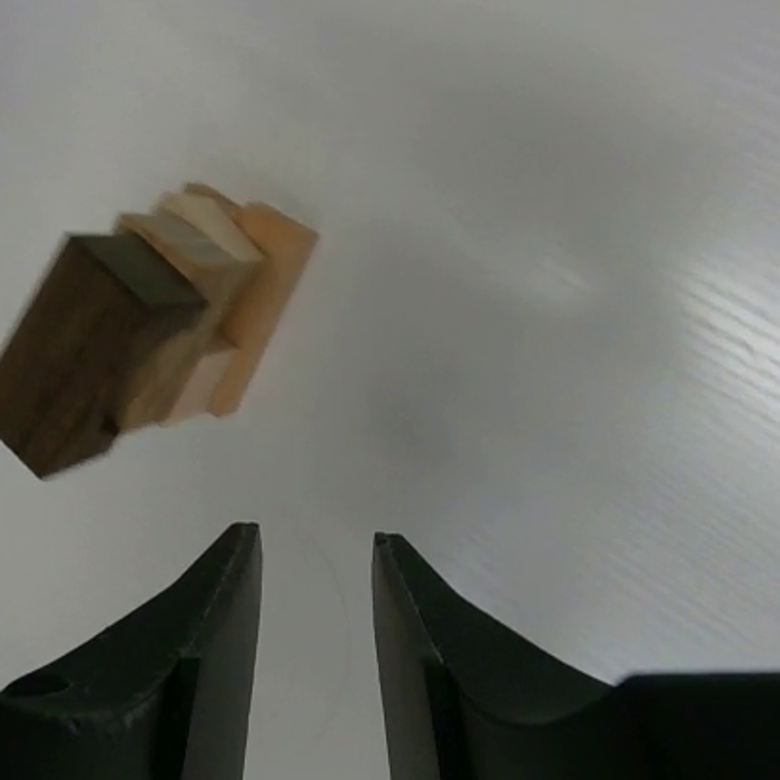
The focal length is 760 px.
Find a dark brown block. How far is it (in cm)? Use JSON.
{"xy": [108, 303], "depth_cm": 18.1}
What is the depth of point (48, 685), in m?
0.073
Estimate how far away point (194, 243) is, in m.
0.215
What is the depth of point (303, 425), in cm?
28.0
